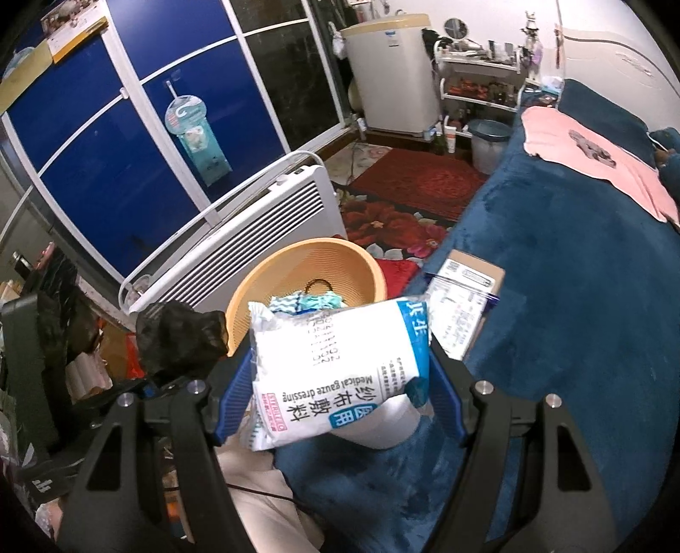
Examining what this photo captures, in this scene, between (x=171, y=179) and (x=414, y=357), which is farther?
(x=171, y=179)

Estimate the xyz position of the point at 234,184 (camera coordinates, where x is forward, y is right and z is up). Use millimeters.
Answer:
(1360, -580, 498)

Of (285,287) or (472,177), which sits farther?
(472,177)

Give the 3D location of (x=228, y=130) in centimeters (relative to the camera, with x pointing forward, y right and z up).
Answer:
(118.3, -57.9, 76.4)

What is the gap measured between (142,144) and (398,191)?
134.2 cm

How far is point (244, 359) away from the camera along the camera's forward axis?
8.6 centimetres

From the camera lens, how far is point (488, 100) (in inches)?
41.05

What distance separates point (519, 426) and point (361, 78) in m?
1.804

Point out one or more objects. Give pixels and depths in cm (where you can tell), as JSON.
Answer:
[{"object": "flat packet", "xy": [463, 306], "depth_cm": 25.0}, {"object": "pink cloth", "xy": [595, 152]}, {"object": "blue bedspread", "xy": [574, 318]}, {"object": "basket", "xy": [264, 272], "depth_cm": 47.5}]

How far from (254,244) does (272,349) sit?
66.1 cm

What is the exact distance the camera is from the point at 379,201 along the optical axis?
4.292 feet

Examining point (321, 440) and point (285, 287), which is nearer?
point (321, 440)

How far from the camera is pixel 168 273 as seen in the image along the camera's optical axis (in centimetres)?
59.6

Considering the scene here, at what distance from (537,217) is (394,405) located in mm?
514

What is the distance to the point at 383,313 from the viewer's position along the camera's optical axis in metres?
0.096

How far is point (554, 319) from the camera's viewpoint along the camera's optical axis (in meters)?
0.299

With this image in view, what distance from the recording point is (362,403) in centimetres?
8.6

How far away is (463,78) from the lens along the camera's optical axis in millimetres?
1086
